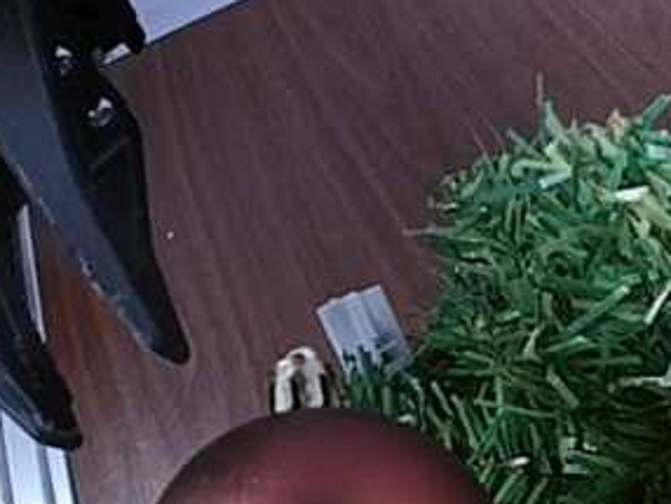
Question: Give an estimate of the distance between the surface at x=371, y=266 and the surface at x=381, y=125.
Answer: Approx. 10.7 cm

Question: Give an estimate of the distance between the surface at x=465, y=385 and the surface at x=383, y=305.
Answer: Approx. 3.4 cm

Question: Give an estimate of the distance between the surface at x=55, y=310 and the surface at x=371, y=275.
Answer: Approx. 21.4 cm

